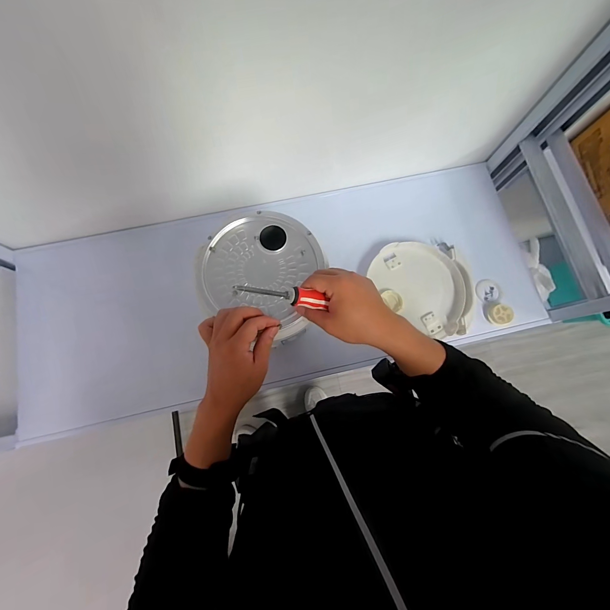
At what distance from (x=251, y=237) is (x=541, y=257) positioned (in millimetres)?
1416

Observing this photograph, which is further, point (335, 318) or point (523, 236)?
point (523, 236)

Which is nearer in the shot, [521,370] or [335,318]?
[335,318]

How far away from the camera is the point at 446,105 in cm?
56.8

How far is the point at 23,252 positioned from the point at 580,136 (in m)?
1.304

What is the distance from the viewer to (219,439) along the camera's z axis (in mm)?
374

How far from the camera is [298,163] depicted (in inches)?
29.64

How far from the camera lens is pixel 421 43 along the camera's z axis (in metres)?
0.531

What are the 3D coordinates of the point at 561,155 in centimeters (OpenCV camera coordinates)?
(55.1, -32.2, 63.9)

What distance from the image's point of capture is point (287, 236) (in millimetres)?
460

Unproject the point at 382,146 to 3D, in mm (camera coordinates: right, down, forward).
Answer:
(178, -365, 685)

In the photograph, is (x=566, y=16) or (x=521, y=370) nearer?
(x=566, y=16)

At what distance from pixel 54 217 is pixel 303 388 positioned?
45.63 inches

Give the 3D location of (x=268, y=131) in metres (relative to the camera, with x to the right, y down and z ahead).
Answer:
(-0.087, -0.414, 0.708)

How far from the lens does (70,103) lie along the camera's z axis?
0.552 m

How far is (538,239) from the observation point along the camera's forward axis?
1294mm

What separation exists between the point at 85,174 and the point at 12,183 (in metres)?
0.123

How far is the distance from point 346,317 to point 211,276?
8.38 inches

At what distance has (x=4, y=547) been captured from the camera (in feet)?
1.848

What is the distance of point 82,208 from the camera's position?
668mm

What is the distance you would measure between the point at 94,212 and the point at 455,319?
2.733 feet

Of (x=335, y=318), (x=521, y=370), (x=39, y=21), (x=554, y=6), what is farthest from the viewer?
(x=521, y=370)

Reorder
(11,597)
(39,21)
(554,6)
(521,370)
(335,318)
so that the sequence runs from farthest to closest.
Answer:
1. (521,370)
2. (11,597)
3. (39,21)
4. (554,6)
5. (335,318)
